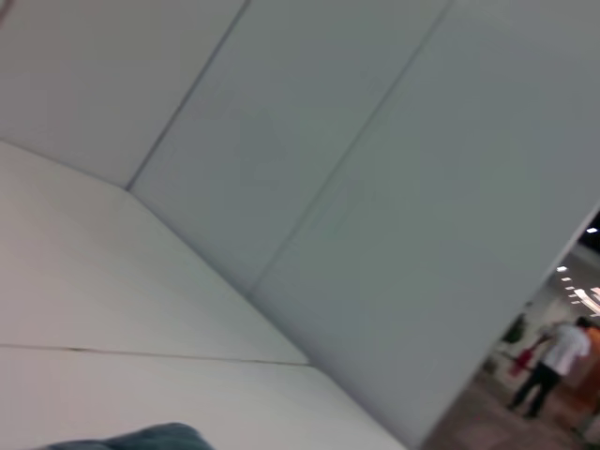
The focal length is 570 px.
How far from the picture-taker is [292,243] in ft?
3.323

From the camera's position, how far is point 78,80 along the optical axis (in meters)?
1.020

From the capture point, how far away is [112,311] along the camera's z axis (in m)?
0.627

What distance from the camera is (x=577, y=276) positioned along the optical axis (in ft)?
13.579

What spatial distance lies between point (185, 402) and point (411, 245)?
1.615 ft

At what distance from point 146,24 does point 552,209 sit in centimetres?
76.9

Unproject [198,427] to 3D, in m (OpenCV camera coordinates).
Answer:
(-0.085, 0.178, 0.512)

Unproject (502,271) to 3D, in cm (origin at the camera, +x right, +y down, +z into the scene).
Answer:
(30.9, 6.3, 84.9)

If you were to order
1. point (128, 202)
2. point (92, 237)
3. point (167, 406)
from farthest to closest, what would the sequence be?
point (128, 202) > point (92, 237) > point (167, 406)

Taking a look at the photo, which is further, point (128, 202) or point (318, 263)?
point (128, 202)

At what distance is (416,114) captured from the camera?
97.1 centimetres

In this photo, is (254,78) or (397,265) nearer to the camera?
(397,265)

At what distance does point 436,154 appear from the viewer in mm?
937

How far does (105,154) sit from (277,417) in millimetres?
711

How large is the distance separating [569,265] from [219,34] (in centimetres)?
374.4

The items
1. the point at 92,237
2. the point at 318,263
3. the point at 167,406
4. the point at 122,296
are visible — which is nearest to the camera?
the point at 167,406

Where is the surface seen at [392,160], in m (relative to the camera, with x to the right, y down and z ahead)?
(0.167, -0.115, 0.967)

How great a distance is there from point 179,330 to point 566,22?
750 millimetres

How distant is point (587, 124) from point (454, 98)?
7.99 inches

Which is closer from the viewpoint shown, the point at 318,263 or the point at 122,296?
the point at 122,296

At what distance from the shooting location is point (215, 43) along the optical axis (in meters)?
1.191

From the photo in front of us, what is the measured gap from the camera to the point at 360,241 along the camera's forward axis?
0.951 m

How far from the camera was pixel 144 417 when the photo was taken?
0.476 m
